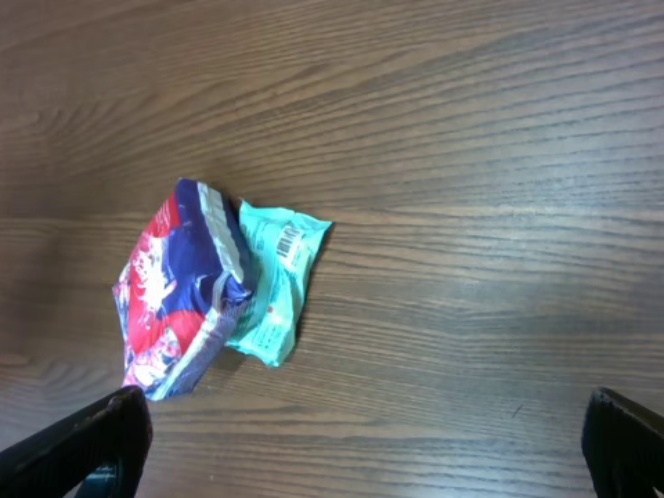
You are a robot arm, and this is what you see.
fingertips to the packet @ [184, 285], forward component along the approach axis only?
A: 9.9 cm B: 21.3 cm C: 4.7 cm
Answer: B
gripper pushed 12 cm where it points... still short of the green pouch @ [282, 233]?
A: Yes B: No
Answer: A
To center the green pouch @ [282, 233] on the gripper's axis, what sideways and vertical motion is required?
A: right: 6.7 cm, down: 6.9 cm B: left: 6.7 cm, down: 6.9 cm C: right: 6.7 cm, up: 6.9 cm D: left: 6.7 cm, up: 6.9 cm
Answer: B
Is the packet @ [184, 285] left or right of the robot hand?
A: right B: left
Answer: B
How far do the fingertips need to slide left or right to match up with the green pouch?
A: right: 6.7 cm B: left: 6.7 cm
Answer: B
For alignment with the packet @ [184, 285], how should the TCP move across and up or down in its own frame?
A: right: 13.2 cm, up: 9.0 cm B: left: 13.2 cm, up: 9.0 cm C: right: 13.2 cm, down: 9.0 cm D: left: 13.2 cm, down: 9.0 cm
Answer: D
